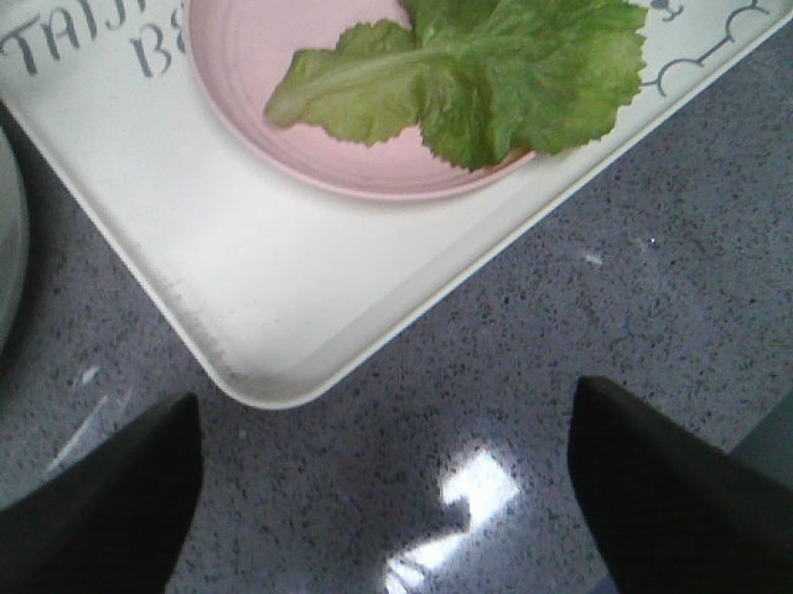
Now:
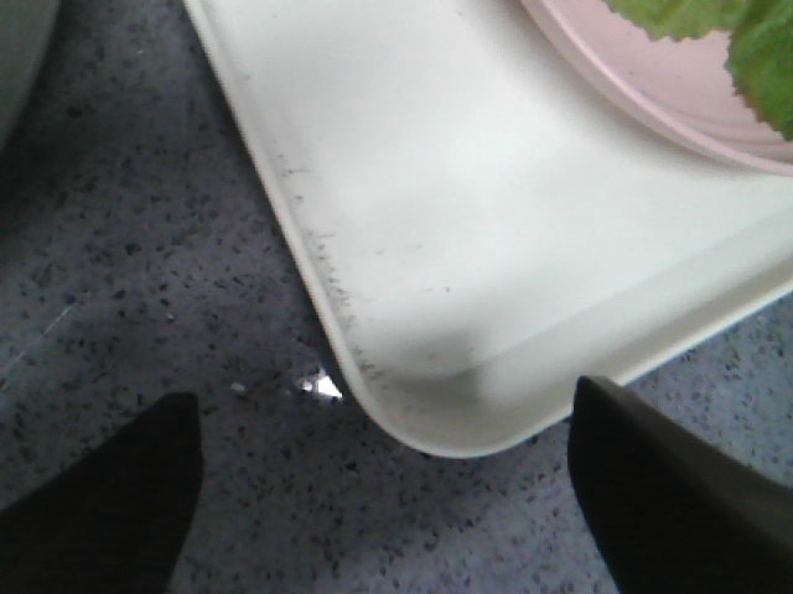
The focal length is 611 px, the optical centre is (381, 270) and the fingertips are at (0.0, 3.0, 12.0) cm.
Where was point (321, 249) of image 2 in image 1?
[196, 320]
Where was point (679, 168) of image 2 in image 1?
[412, 211]
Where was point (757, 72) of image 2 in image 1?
[440, 140]
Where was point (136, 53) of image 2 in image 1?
[82, 253]
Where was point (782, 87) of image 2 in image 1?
[458, 143]
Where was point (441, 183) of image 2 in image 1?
[262, 265]
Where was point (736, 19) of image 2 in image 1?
[412, 119]
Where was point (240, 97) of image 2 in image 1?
[131, 256]
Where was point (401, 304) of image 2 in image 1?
[252, 337]
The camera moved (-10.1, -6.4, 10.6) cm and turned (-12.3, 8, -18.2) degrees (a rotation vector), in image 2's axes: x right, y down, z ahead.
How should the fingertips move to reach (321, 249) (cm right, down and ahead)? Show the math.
In image 1: (196, 320)
Lens distortion: small
Without the rotation = (196, 320) rotated by (12.3, -8, 18.2) degrees = (110, 110)
Disparity in x = 110 − 321 = -211 px
Pixels from centre = 110 − 381 = -271 px
Depth = (focal length × move right − pixels from centre × move ahead) ÷ disparity = (611 × (-10.1) − (-271) × 10.6) ÷ (-211) = (-6171.1 − (-2872.6)) ÷ (-211) = -3298.5 ÷ (-211) = 15.6 cm
Right of the camera = (x − centre x) × depth ÷ focal length = (321 − 381) × 15.6 ÷ 611 = -1.5 cm
Down from the camera = (y − centre y) × depth ÷ focal length = (249 − 270) × 15.6 ÷ 611 = -0.5 cm
From the fingertips = (right, down, depth) − fingertips = (-1.5, -0.5, 15.6) − (0.0, 3.0, 12.0) = (-1.5, -3.5, 3.6) cm
Would closing now pinch that exact spot? no
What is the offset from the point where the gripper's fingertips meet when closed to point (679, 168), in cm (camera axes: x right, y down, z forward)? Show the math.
In image 1: (412, 211)
Lens distortion: small
Without the rotation = (412, 211) rotated by (12.3, -8, 18.2) degrees = (366, 75)
Disparity in x = 366 − 679 = -313 px
Pixels from centre = 366 − 381 = -15 px
Depth = (focal length × move right − pixels from centre × move ahead) ÷ disparity = (611 × (-10.1) − (-15) × 10.6) ÷ (-313) = (-6171.1 − (-159)) ÷ (-313) = -6012.1 ÷ (-313) = 19.2 cm
Right of the camera = (x − centre x) × depth ÷ focal length = (679 − 381) × 19.2 ÷ 611 = 9.4 cm
Down from the camera = (y − centre y) × depth ÷ focal length = (168 − 270) × 19.2 ÷ 611 = -3.2 cm
From the fingertips = (right, down, depth) − fingertips = (9.4, -3.2, 19.2) − (0.0, 3.0, 12.0) = (9.4, -6.2, 7.2) cm
Would closing now pinch that exact spot? no
